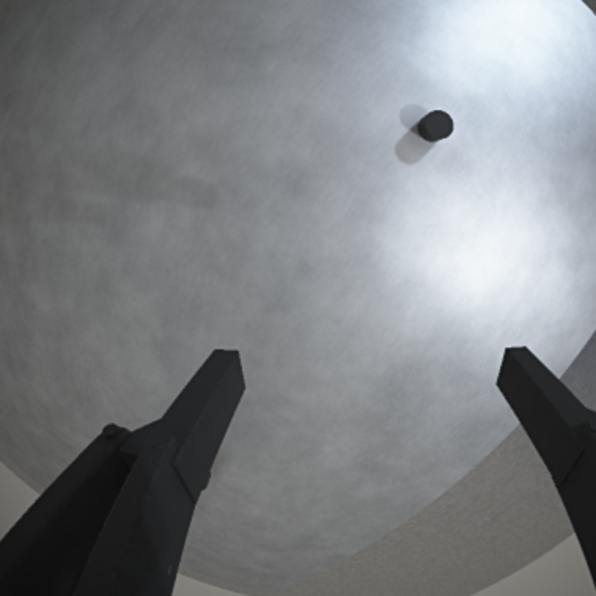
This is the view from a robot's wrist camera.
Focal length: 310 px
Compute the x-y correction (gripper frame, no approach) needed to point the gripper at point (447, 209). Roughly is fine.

Shift it 8 cm right and 4 cm up.

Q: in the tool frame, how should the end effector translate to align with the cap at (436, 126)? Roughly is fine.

6 cm right and 11 cm up, then it's aligned.

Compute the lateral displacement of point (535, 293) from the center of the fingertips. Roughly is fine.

I'd say 20 cm right.

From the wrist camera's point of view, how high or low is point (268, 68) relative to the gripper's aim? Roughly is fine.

Around 17 cm up, I think.

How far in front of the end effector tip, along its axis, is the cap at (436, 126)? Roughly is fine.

That'd be 17 cm.

